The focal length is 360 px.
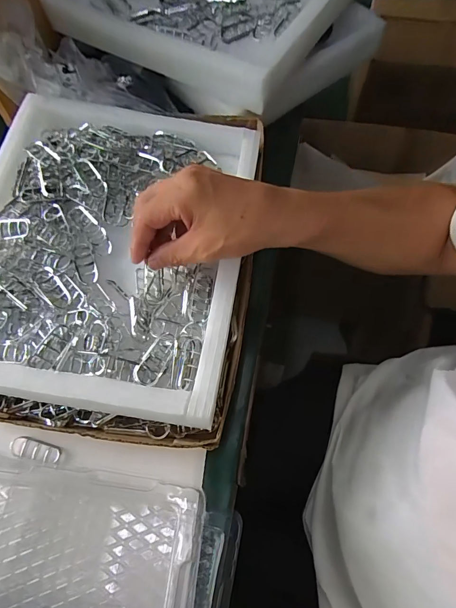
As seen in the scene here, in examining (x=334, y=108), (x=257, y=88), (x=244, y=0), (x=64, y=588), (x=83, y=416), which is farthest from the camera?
(x=334, y=108)

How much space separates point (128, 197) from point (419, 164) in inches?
38.47

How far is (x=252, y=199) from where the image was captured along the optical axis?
29.8 centimetres

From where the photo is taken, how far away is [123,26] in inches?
20.32

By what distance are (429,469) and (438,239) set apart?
0.234 meters

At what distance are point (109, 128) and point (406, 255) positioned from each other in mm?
361

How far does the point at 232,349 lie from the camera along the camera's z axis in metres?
0.365

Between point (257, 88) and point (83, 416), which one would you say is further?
point (257, 88)

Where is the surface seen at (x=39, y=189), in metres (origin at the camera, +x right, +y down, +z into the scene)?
(-0.201, -0.115, 0.396)

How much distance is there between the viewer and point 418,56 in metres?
1.387

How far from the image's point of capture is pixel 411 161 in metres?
1.101

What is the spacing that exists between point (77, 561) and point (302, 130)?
3.568ft

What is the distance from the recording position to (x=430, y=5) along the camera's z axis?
136.1 centimetres

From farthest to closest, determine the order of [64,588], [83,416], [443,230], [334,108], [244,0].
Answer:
[334,108], [244,0], [443,230], [83,416], [64,588]

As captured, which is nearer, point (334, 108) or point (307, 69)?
point (307, 69)

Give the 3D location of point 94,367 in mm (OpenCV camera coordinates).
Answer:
(-118, 58, 306)

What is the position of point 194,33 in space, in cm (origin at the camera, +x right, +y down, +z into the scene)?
(-4.6, -33.8, 51.8)

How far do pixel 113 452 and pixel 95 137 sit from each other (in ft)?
1.141

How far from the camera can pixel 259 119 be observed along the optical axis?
49.0 cm

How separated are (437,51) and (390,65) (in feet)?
0.488

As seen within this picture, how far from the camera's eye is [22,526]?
253mm

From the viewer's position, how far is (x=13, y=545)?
24.5cm

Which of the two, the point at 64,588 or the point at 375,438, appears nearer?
the point at 64,588
